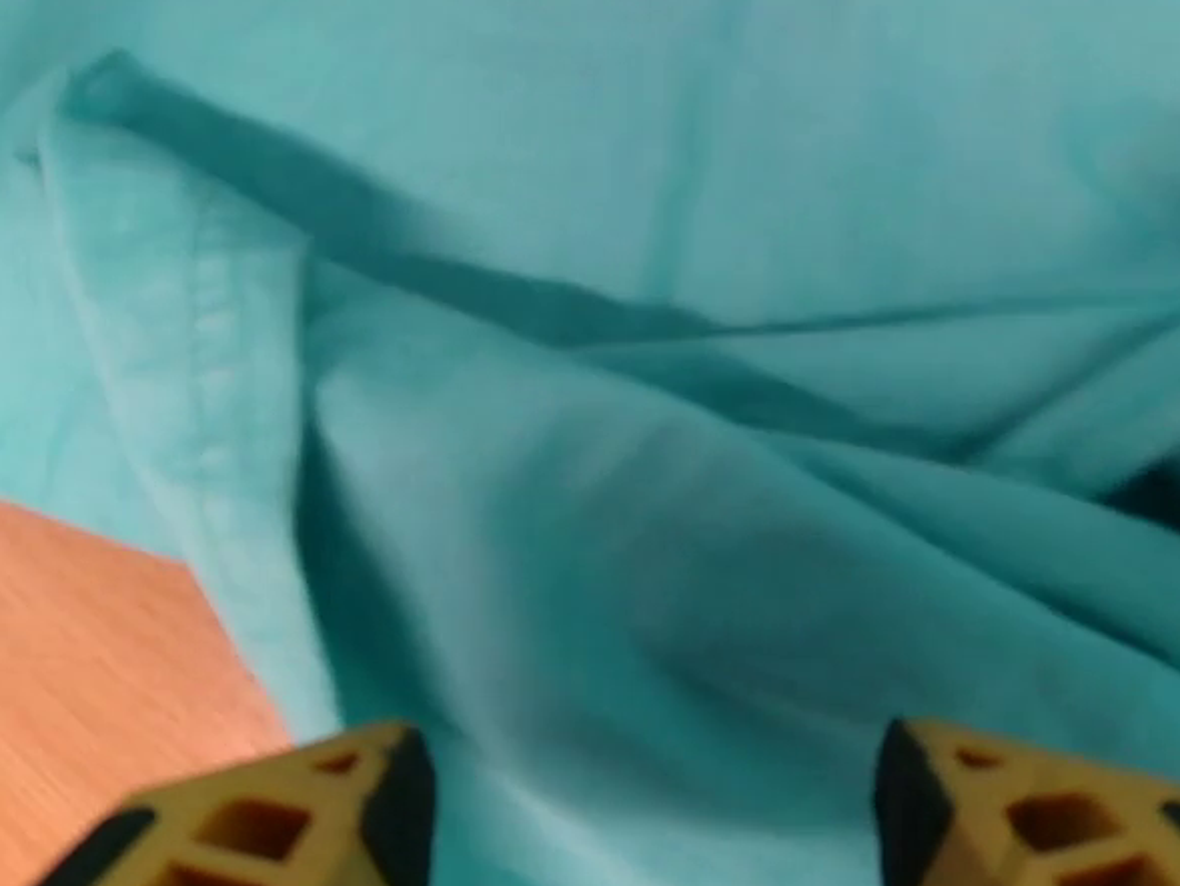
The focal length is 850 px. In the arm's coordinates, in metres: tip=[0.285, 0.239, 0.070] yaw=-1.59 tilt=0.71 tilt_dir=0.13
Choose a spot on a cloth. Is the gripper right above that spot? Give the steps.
Cloth: at (660, 337)
Where the gripper would land: (701, 706)
Error right in the image ~ -0.008 m
Error up in the image ~ 0.064 m
Image right, in the arm's axes = (cos(yaw), sin(yaw)) = (cos(-1.59), sin(-1.59)) = (-0.019, -1.000)
Image up, in the arm's axes = (-sin(yaw), cos(yaw)) = (1.000, -0.019)
Move = error right * image right + error up * image up = -0.008 * (-0.019, -1.000) + 0.064 * (1.000, -0.019) = (0.064, 0.007) m
Target = tip + move = (0.285, 0.239) + (0.064, 0.007) = (0.349, 0.246) m
Length of the move = sqrt(0.064**2 + 0.007**2) = 0.064 m
Lined up (within 0.02 m)? 0.064 >= 0.02, so no
